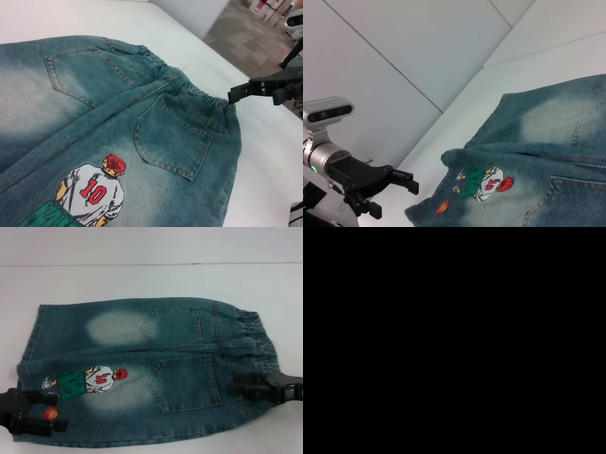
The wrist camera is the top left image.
- Need depth of the tiled floor seen at (246,33) from the camera.
- 353.9cm
- what is distance of the surface at (164,49) to the camera
- 63.1cm
- What distance is the surface at (27,123) from the camera at?
- 28.8cm
- Could you figure out which of the surface at (123,185) and the surface at (274,141) is farther away?
- the surface at (274,141)
- Distance of the surface at (56,28) from the lens?
- 46.0cm
- What's the distance to the surface at (64,82) from the camera position?
- 35.9cm
